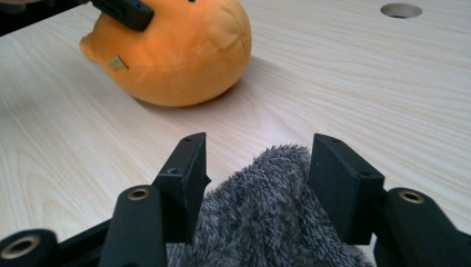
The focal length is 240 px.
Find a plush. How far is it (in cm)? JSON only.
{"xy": [183, 61], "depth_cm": 18.7}
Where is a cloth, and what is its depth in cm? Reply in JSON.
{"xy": [261, 221], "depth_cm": 11.4}
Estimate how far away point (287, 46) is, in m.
0.302
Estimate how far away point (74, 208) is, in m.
0.185
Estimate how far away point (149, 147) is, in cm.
21.7
